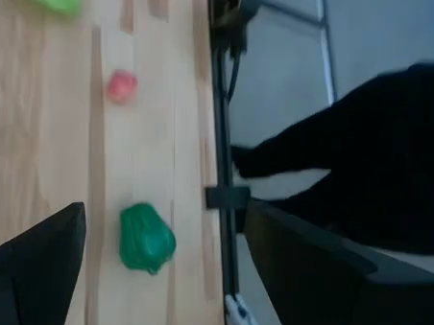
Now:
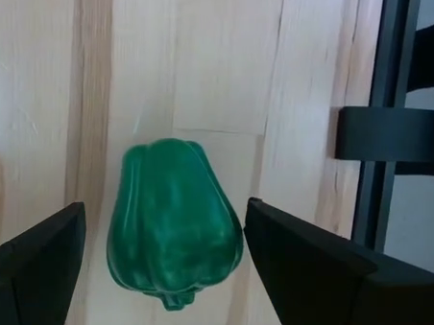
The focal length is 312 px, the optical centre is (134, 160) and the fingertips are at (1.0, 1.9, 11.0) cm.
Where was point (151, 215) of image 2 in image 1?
[139, 233]
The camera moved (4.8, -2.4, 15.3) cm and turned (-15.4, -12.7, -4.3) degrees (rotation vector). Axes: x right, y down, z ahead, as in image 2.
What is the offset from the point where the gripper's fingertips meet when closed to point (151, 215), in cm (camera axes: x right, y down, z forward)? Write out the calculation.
Match in image 1: (139, 233)
Lens distortion: small
Without the rotation = (139, 233) rotated by (15.4, 12.7, 4.3) degrees = (206, 151)
Shift in y = 151 − 215 = -64 px
Pixels from centre = 151 − 160 = -9 px
Depth = (focal length × move down − pixels from centre × move ahead) / shift = (312 × (-2.4) − (-9) × 15.3) / (-64) = (-748.8 − (-137.7)) / (-64) = -611.1 / (-64) = 9.5 cm
Right of the camera = (x − centre x) × depth / focal length = (151 − 134) × 9.5 / 312 = 0.5 cm
Down from the camera = (y − centre y) × depth / focal length = (215 − 160) × 9.5 / 312 = 1.7 cm
Offset = (right, down, depth) − fingertips = (0.5, 1.7, 9.5) − (1.0, 1.9, 11.0) = (-0.5, -0.2, -1.5) cm
Is that point where the fingertips would close? yes
